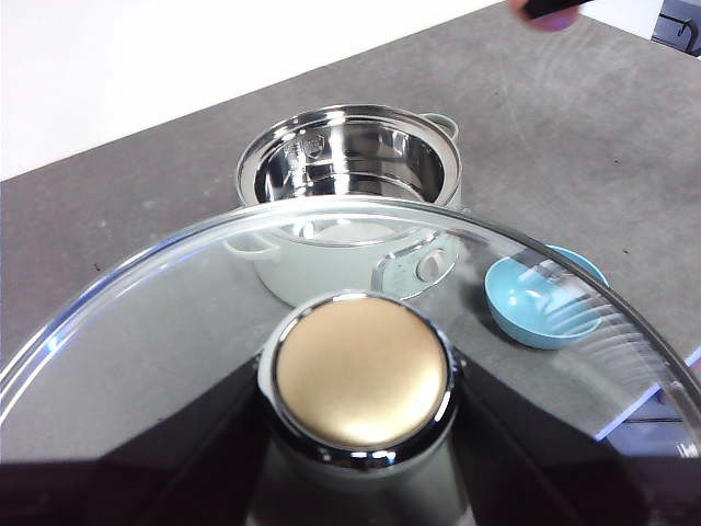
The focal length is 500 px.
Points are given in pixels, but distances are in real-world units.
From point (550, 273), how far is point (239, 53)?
81.4cm

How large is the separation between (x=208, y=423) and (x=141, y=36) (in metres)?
0.818

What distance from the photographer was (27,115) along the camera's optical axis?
73.3 centimetres

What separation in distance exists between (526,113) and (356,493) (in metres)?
0.808

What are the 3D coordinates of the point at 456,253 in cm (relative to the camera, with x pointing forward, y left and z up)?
(48.2, -9.4, 1.0)

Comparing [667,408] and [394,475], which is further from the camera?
[667,408]

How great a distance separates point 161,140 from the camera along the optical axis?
2.695 ft

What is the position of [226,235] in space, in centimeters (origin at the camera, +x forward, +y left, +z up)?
(19.0, 5.1, 1.1)

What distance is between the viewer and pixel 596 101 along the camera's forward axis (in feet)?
2.663

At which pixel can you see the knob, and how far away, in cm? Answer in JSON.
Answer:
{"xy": [362, 374], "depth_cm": 9.7}

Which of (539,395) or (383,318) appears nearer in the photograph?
(383,318)

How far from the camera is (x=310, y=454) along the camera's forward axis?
89 millimetres

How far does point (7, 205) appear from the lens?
2.389ft

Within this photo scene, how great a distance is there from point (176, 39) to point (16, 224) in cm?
36.4

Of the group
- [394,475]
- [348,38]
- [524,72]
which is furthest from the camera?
[348,38]

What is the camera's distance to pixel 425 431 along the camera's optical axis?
9.0 cm

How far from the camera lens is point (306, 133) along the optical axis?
58.8 cm

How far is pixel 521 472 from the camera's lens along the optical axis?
0.082 metres
